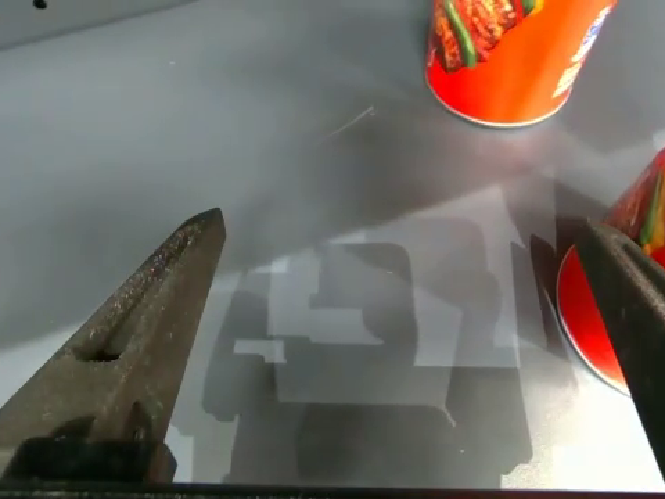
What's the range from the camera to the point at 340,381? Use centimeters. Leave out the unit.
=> 14.9
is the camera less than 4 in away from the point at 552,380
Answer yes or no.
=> No.
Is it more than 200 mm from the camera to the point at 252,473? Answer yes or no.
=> No.
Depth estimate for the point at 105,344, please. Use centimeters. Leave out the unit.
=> 8.5
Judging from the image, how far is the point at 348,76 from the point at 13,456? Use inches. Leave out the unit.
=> 7.5
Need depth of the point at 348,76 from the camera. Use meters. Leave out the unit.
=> 0.212
